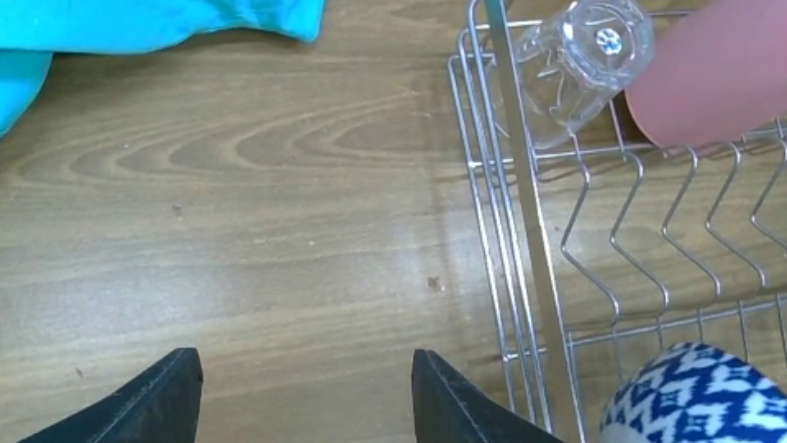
Prompt: If I push the blue-patterned bowl seen at 700,422 from its left side, will it move away from the centre or toward the centre of the photo?
Response: away from the centre

Prompt: Would cropping away the left half of this picture keep the part of the blue-patterned bowl seen at 700,422 in view?
Response: yes

